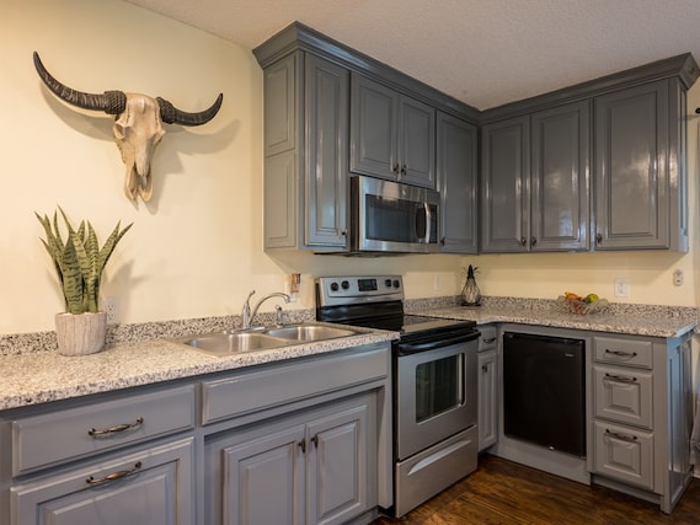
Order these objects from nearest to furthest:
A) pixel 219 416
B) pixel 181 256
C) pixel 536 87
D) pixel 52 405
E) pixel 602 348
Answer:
pixel 52 405 → pixel 219 416 → pixel 181 256 → pixel 602 348 → pixel 536 87

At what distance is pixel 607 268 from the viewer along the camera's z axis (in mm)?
2977

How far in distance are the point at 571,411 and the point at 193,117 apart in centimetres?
256

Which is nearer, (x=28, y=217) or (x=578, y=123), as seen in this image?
(x=28, y=217)

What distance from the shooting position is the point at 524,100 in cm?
304

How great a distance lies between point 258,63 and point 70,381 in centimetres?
180

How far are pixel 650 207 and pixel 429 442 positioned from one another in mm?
1848

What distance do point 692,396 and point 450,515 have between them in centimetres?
166

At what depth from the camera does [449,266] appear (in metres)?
3.58

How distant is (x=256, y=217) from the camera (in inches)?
90.5

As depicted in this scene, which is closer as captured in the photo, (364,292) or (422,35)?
(422,35)

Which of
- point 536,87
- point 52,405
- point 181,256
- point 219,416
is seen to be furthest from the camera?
point 536,87

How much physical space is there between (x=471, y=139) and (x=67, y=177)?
2.61m

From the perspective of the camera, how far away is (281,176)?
220cm

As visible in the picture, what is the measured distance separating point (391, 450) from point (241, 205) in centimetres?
143

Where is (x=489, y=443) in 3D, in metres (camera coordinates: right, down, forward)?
(0.88, 1.15, 2.77)

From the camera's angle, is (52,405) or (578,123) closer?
(52,405)

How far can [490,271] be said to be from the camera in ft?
11.7

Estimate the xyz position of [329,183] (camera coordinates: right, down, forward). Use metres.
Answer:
(-0.11, -0.40, 2.21)

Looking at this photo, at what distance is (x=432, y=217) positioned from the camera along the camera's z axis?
2766 millimetres

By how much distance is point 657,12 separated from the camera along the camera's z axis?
199cm

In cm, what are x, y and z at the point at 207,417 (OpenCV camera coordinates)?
(-48, 52, 144)

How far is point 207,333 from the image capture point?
2042 mm
